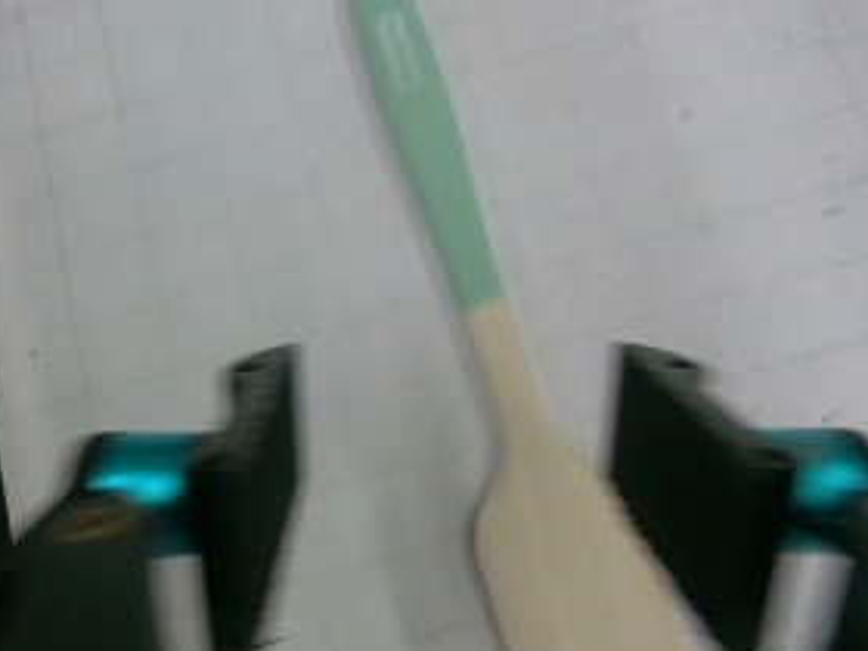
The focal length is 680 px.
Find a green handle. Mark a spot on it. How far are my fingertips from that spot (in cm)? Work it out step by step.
Where the fingertips would meet: pixel (441, 410), depth ≈ 11.2 cm
Green handle: pixel (413, 100), depth ≈ 18.4 cm
Ahead = object depth − fingertip depth = 18.4 − 11.2 = 7.2 cm
Right of the fingertips ≈ -0.2 cm
Down from the fingertips ≈ -8.0 cm
Straight-line distance = √(ahead² + right² + down²) = √(7.2² + (-0.2)² + (-8.0)²) = 10.8 cm
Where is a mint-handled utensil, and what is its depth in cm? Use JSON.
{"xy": [581, 596], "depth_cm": 15.9}
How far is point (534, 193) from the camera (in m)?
0.18
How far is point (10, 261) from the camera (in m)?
0.18
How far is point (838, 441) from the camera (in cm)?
7.7
